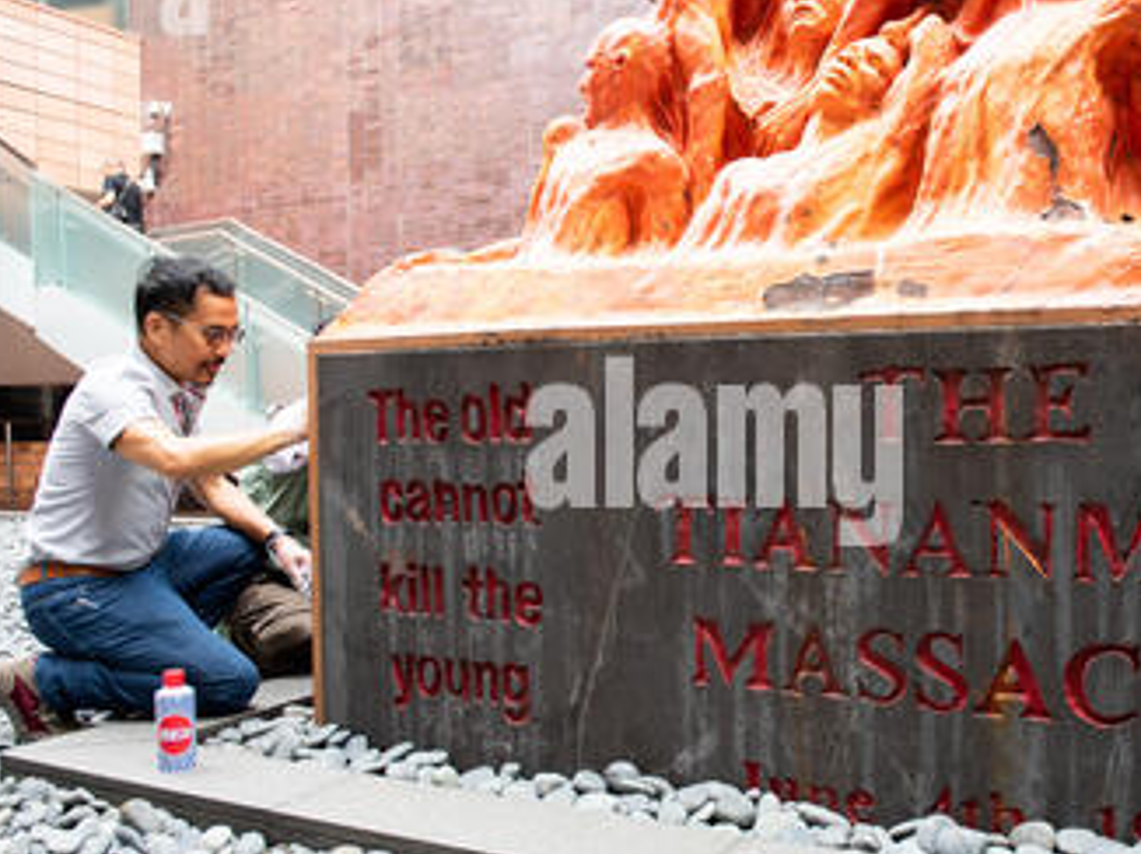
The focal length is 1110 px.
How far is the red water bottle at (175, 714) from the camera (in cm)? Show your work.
Edges: (173, 668), (177, 772)
Physical size ≈ 23.7 cm
Apparent size = √((177 - 173)² + (772 - 668)²) = 104 px
Distance from the camera = focal length × physical size / apparent size = 1110 × 23.7 / 104 = 253.0 cm
